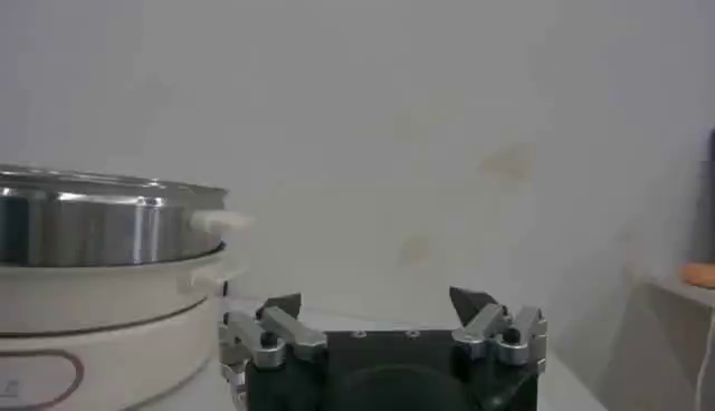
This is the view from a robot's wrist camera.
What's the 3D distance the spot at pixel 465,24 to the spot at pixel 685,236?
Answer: 50.5 centimetres.
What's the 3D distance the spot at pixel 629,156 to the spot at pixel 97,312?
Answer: 75.4 centimetres.
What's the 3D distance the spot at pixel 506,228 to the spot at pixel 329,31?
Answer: 47.3 centimetres.
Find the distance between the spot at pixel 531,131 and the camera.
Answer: 61.6 centimetres.
